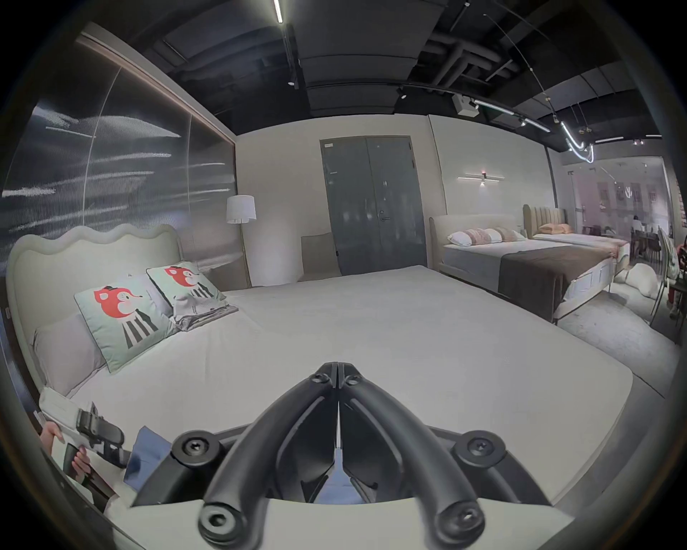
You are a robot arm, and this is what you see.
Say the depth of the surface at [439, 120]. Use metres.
2.61

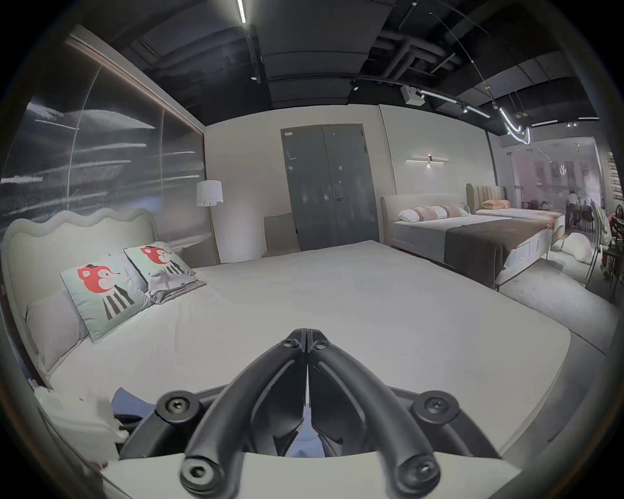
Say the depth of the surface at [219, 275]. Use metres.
1.12

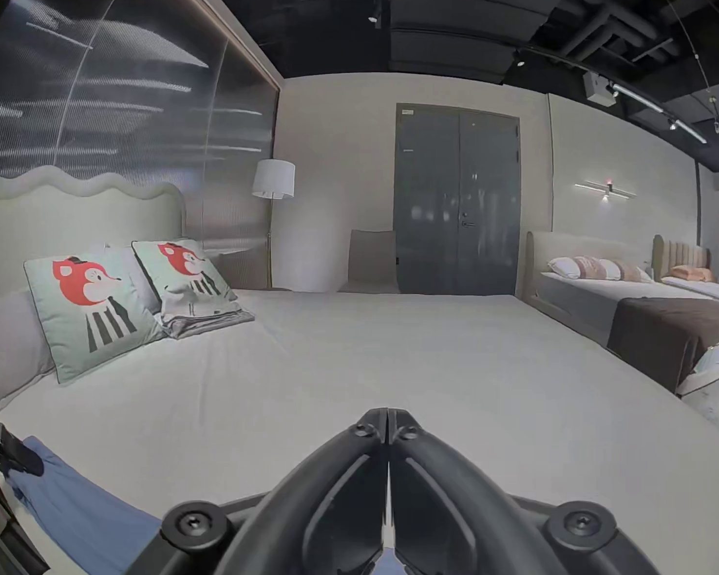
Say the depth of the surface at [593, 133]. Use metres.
2.32

